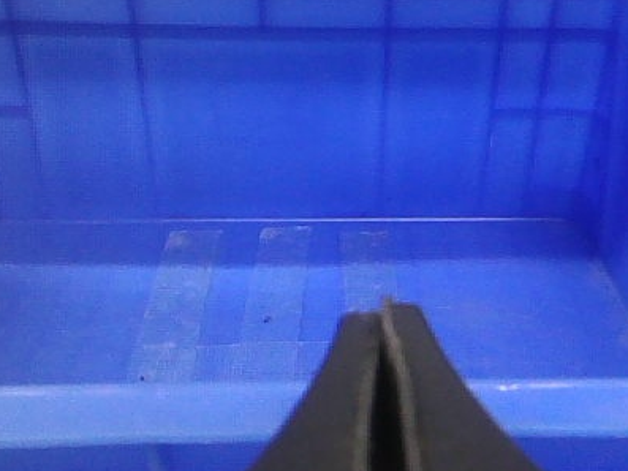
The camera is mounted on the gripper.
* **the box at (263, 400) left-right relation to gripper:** Left.
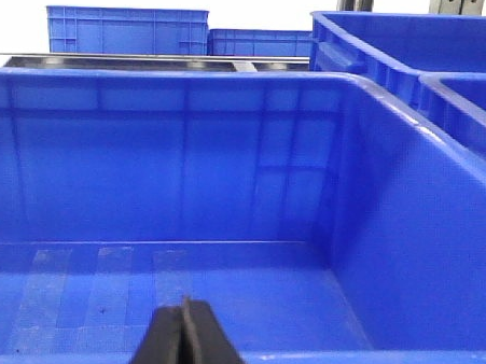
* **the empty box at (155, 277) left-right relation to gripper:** Left.
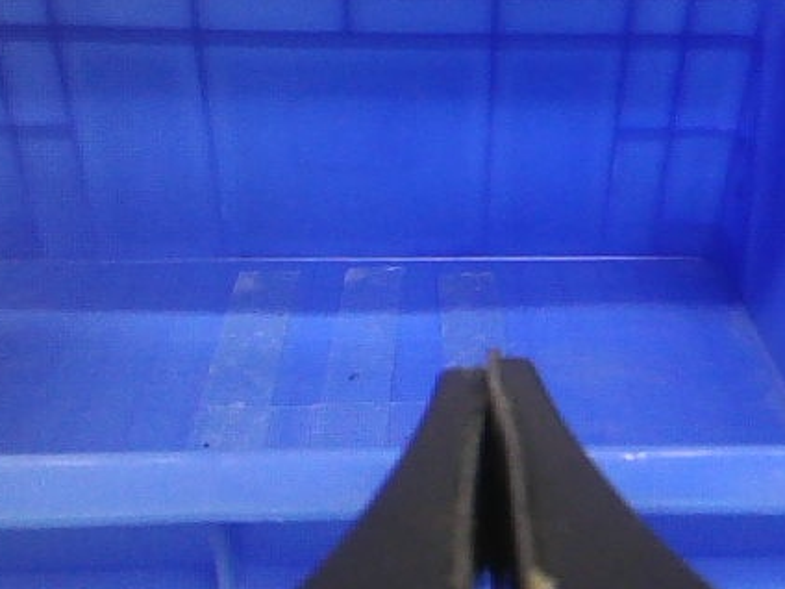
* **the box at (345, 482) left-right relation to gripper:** Left.
